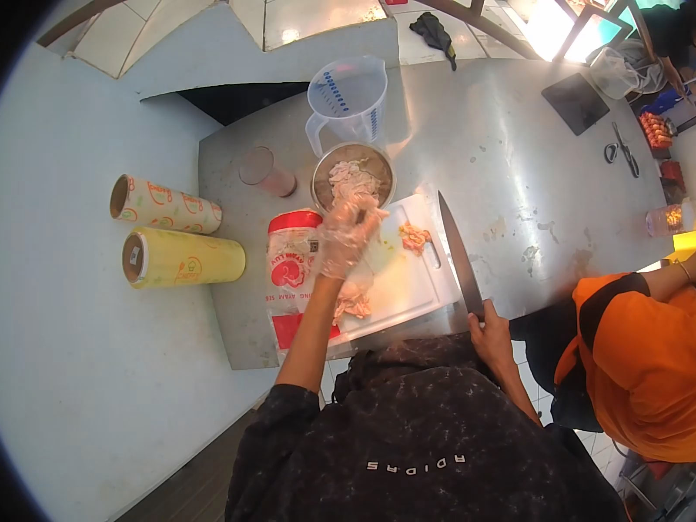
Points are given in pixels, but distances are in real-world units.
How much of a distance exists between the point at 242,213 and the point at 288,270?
0.747 ft

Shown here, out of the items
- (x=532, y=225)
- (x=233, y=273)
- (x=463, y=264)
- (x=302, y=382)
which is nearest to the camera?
(x=302, y=382)

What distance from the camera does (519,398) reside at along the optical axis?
1.080ft

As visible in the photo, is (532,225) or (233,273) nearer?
(532,225)

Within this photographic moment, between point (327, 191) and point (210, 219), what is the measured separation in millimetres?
318

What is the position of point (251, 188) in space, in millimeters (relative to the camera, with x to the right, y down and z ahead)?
(-255, -189, 649)

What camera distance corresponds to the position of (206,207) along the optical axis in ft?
1.977

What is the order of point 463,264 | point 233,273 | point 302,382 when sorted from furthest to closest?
point 233,273 → point 463,264 → point 302,382

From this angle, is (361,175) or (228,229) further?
(228,229)

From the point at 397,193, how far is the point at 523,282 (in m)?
0.356

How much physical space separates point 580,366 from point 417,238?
448mm

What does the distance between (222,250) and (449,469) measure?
57.7cm

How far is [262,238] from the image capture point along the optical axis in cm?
63.7

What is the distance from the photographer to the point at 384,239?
0.565m

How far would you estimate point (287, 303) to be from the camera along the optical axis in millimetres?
554

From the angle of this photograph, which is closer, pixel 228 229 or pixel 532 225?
pixel 532 225

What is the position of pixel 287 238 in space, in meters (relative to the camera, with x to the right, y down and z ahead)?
(-0.132, -0.049, 0.569)

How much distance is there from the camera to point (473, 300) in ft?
1.430

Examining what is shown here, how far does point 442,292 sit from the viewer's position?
0.545 meters

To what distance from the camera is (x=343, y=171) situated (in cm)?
57.5

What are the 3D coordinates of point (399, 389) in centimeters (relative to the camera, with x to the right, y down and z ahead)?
(6.8, 17.8, 33.4)

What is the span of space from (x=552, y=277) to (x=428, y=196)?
35.7cm

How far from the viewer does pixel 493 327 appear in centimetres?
38.9
